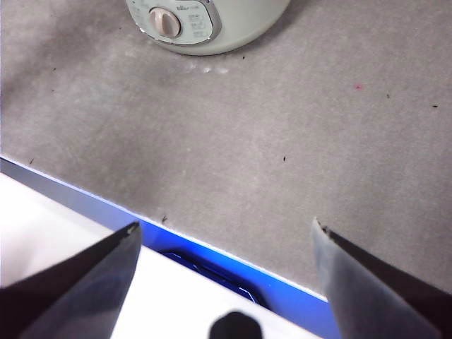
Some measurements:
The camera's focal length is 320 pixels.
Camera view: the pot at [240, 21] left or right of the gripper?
right
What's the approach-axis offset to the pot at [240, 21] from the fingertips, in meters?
0.314
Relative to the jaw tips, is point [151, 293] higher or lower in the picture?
lower
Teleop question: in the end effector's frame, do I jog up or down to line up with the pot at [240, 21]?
up
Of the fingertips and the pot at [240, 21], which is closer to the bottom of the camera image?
the fingertips
